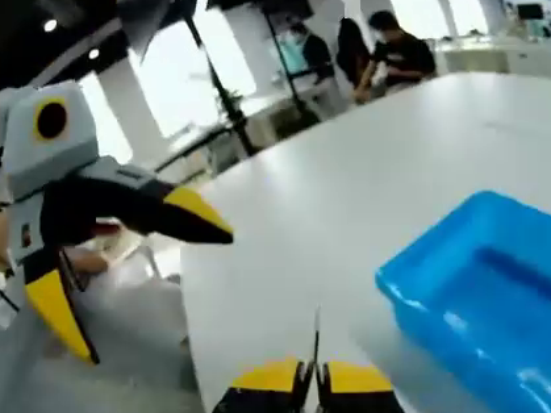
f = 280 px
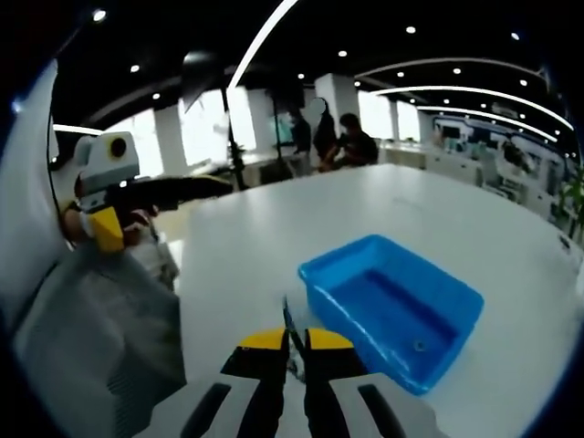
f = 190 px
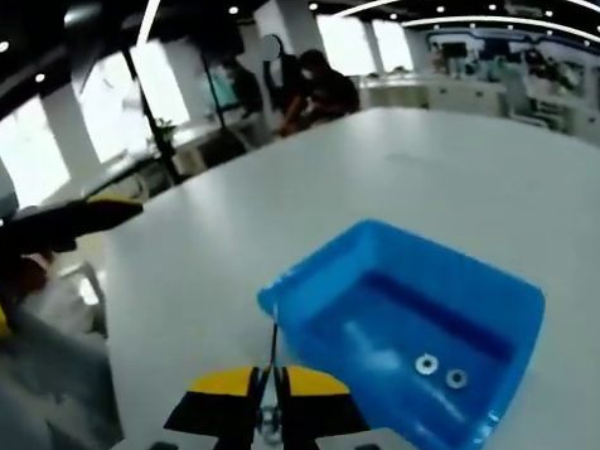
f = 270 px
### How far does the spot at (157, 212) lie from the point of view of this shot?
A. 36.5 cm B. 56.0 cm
B

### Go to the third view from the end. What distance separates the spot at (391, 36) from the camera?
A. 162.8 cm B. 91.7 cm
A

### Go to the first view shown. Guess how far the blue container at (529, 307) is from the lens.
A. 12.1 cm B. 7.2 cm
A

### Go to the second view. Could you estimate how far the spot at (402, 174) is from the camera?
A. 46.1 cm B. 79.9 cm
B

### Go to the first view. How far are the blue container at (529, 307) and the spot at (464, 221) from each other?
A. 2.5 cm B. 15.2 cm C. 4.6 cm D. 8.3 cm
D

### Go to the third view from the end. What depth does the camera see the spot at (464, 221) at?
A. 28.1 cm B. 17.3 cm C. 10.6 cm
B

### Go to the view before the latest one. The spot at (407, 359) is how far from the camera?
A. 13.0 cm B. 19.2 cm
A

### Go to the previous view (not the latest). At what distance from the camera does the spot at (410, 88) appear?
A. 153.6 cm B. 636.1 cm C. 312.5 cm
C

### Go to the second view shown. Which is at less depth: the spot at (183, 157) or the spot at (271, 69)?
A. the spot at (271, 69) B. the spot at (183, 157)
A

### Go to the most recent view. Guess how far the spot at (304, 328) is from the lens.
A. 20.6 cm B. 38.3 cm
A

